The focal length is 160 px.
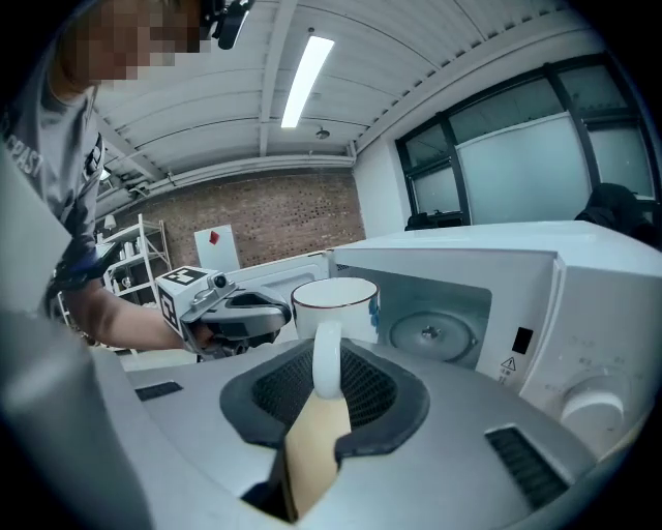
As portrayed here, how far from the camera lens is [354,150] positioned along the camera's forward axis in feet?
9.31

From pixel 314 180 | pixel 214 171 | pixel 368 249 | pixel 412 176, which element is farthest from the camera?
pixel 314 180

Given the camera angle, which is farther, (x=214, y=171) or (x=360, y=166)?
(x=360, y=166)

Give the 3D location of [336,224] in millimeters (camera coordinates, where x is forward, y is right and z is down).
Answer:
(3299, 141, -829)

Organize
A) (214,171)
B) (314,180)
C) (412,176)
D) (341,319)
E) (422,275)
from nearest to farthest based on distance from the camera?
(341,319)
(422,275)
(214,171)
(412,176)
(314,180)

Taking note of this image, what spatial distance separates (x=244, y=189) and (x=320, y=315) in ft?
10.47

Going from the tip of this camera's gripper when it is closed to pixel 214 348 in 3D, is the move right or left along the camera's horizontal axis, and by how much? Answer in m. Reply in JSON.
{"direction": "left", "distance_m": 0.139}

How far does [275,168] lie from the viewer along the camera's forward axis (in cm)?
256.3

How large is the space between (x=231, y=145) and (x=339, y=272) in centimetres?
310.5

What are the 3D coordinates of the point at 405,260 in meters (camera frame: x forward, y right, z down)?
(0.164, 0.085, -0.003)

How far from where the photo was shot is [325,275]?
1.143ft

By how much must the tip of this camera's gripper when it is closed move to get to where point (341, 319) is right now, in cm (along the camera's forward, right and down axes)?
(0.6, 1.6, -1.1)

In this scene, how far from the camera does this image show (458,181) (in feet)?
5.58

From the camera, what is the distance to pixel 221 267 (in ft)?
6.42

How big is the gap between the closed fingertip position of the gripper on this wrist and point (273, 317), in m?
0.06

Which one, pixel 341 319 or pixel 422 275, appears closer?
pixel 341 319

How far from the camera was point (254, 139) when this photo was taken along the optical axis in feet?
6.80

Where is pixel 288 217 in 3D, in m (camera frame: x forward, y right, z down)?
(2.891, -0.809, -0.862)

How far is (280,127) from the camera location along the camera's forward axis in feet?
6.49

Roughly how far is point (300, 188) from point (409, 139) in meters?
2.29

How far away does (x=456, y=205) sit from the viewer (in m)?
1.92

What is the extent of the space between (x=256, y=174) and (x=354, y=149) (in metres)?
2.05

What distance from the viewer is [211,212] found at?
2.33 m

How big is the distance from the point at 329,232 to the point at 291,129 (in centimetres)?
204.1

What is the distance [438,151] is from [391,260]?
9.818ft
